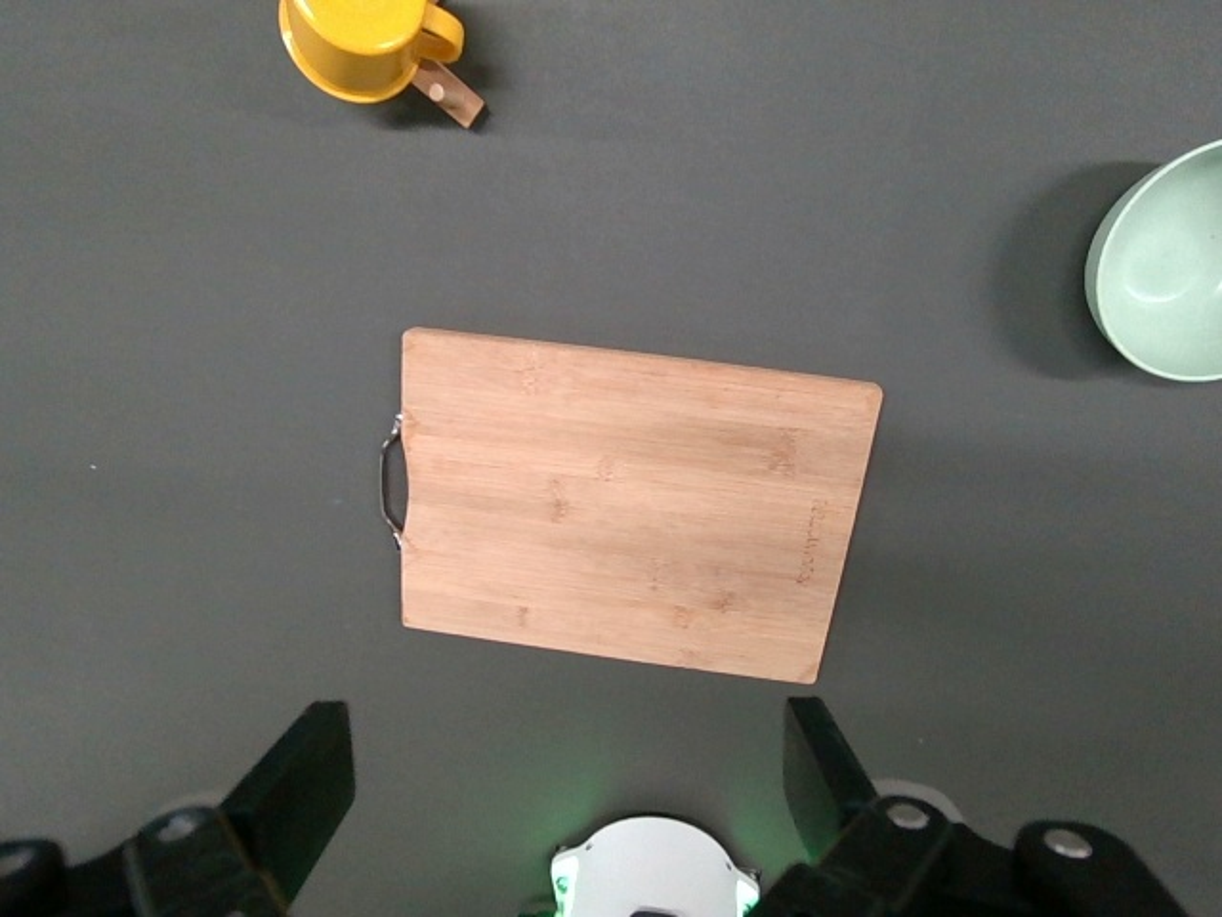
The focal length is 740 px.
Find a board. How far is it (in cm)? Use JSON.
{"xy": [642, 507], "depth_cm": 53.9}
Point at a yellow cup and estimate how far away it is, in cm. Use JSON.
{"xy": [358, 48], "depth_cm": 36.6}
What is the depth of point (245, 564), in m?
0.593
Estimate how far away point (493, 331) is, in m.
0.515
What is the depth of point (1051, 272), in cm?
47.1
